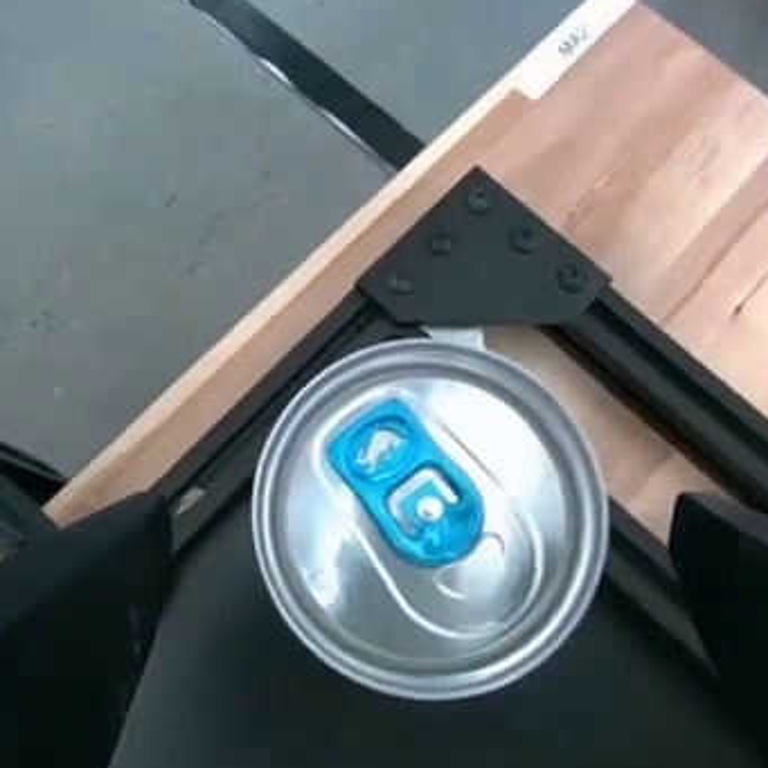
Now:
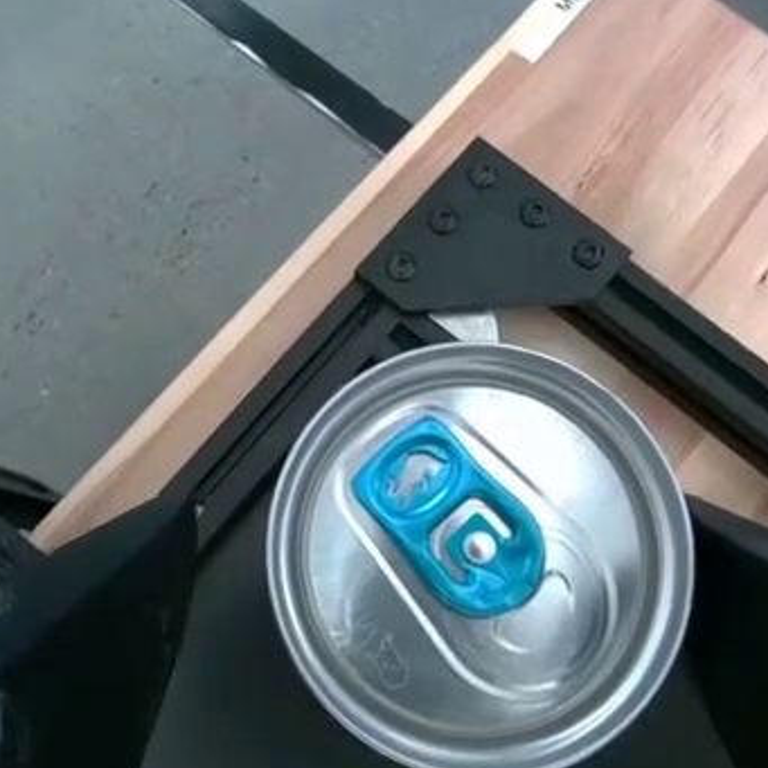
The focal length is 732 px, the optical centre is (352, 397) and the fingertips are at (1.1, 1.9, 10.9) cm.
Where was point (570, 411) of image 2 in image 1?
[515, 402]
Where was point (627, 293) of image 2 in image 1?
[606, 317]
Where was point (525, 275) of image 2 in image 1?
[512, 296]
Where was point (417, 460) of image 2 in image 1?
[382, 435]
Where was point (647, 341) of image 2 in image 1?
[622, 362]
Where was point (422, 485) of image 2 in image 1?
[385, 455]
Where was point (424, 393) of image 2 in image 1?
[392, 380]
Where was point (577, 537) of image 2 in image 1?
[513, 506]
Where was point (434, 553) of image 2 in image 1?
[391, 512]
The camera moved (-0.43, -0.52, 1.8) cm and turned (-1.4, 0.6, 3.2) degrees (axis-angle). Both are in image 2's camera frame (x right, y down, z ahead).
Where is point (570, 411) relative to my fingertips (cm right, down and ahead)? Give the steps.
Match in image 1: (515, 402)
Lens distortion: small
With the camera's turn undone = (515, 402) rotated by (1.4, -0.6, -3.2) degrees = (507, 375)
Parallax in x = 507 - 570 = -63 px
Pixels from centre = 507 - 352 = 155 px
Depth = (focal length * move right - pixels from centre * move ahead) / parallax = (732 * (-0.43) - 155 * 1.8) / (-63) = (-314.76 - 279) / (-63) = -593.76 / (-63) = 9.4 cm
Right of the camera = (x - centre x) * depth / focal length = (570 - 352) * 9.4 / 732 = 2.8 cm
Down from the camera = (y - centre y) * depth / focal length = (411 - 397) * 9.4 / 732 = 0.2 cm
Offset = (right, down, depth) - fingertips = (2.8, 0.2, 9.4) - (1.1, 1.9, 10.9) = (1.7, -1.7, -1.5) cm
Between the fingers? no
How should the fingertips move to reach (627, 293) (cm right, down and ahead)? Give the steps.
Match in image 1: (606, 317)
Lens distortion: small
With the camera's turn undone = (606, 317) rotated by (1.4, -0.6, -3.2) degrees = (593, 285)
Parallax in x = 593 - 627 = -34 px
Pixels from centre = 593 - 352 = 241 px
Depth = (focal length * move right - pixels from centre * move ahead) / parallax = (732 * (-0.43) - 241 * 1.8) / (-34) = (-314.76 - 433.8) / (-34) = -748.56 / (-34) = 22.0 cm
Right of the camera = (x - centre x) * depth / focal length = (627 - 352) * 22.0 / 732 = 8.3 cm
Down from the camera = (y - centre y) * depth / focal length = (293 - 397) * 22.0 / 732 = -3.1 cm
Offset = (right, down, depth) - fingertips = (8.3, -3.1, 22.0) - (1.1, 1.9, 10.9) = (7.2, -5.0, 11.1) cm
Between the fingers? no
